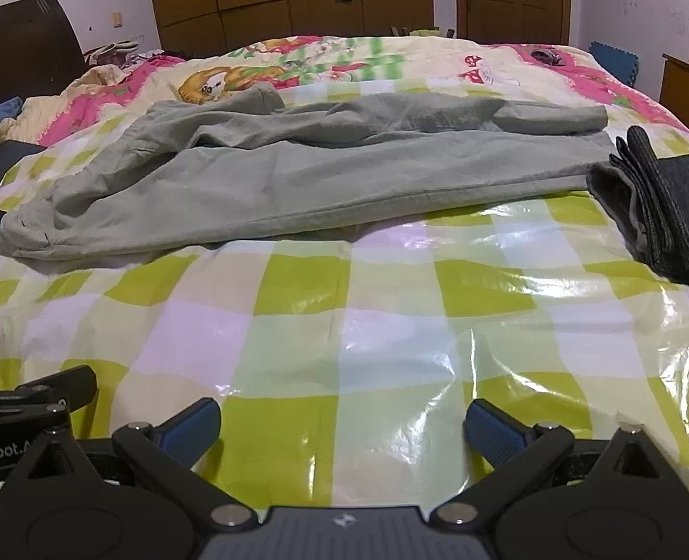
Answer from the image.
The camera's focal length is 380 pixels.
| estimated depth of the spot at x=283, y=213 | 28.9 cm |
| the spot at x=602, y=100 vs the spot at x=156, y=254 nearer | the spot at x=156, y=254 |
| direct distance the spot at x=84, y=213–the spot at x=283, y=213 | 23.3 cm |
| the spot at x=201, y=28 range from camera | 187.7 cm |
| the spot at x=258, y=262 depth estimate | 25.6 cm |
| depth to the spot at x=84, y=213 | 33.7 cm |
